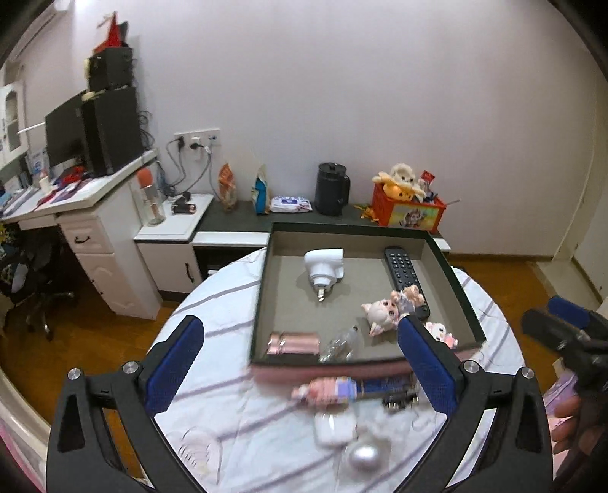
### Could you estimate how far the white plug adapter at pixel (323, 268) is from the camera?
32.2 cm.

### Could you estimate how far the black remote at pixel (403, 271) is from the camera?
35.4 cm.

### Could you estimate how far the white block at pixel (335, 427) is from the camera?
17.8 cm.

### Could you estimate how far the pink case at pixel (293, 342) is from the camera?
22.6 cm.

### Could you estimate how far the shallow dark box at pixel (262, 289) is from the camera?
28.3 cm.

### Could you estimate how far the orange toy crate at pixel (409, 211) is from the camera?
99.4 cm.

